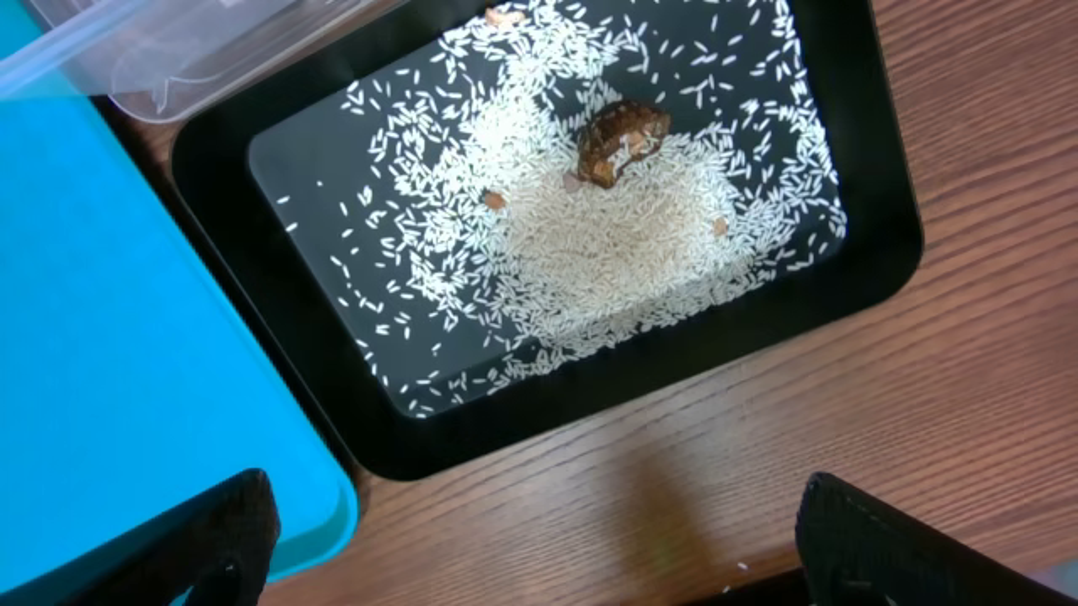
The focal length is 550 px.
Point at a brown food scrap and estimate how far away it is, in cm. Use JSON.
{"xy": [630, 123], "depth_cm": 22.5}
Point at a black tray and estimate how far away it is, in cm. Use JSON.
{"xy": [406, 446], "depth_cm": 28.9}
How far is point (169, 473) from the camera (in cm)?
31.6
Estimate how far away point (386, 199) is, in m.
0.259
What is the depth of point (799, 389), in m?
0.293
